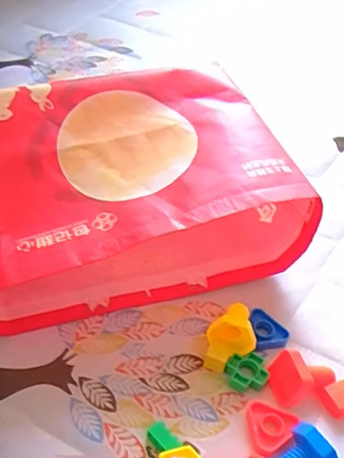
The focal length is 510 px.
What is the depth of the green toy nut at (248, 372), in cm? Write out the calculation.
Endpoints: (224, 372), (267, 372)
Actual size ≈ 4.2 cm
Apparent size = 267 − 224 = 43 px
Depth = focal length × actual size / apparent size = 510 × 4.2 / 43 = 49.8 cm
